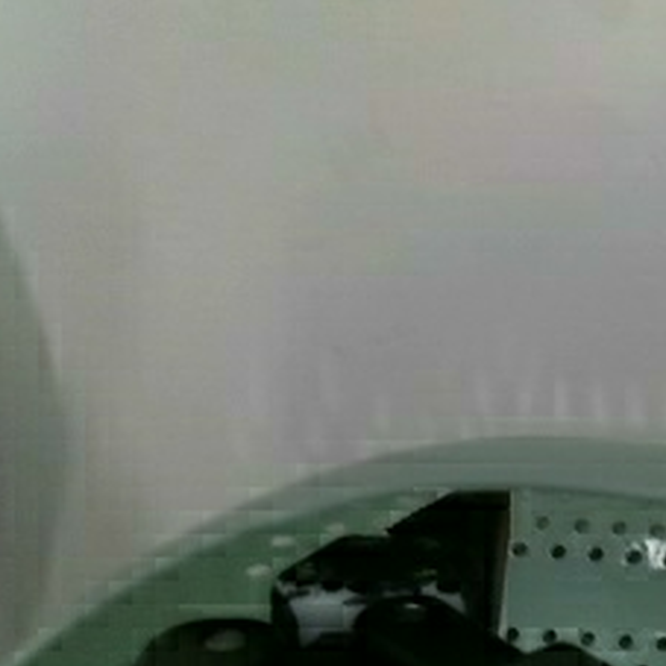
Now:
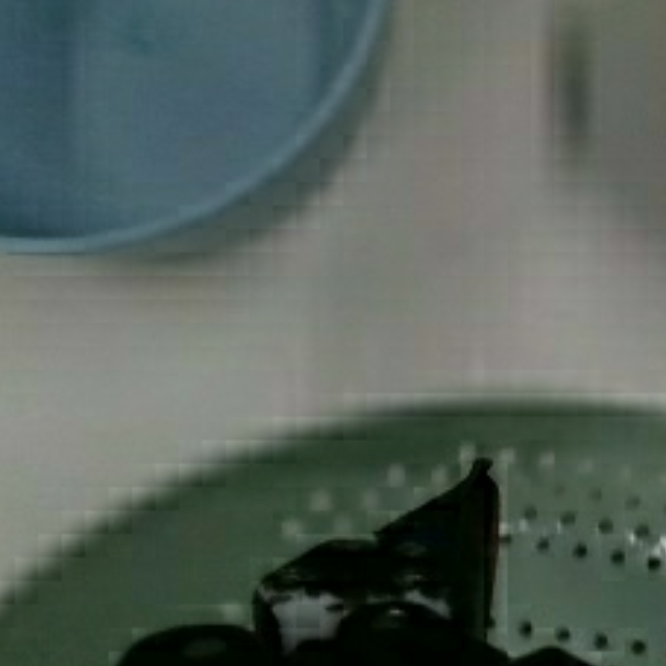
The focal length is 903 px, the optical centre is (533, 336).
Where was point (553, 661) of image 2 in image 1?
on the gripper
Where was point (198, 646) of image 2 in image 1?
on the gripper
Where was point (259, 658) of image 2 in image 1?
on the gripper
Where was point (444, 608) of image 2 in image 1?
on the gripper
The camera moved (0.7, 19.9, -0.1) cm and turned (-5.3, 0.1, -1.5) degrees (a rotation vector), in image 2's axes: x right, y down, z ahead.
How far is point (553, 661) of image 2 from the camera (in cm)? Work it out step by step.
Match in image 1: it moves with the camera, so can't triangulate
Estimated depth ≈ 8.7 cm
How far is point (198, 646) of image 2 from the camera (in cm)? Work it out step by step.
Match in image 1: it moves with the camera, so can't triangulate
Estimated depth ≈ 9.6 cm
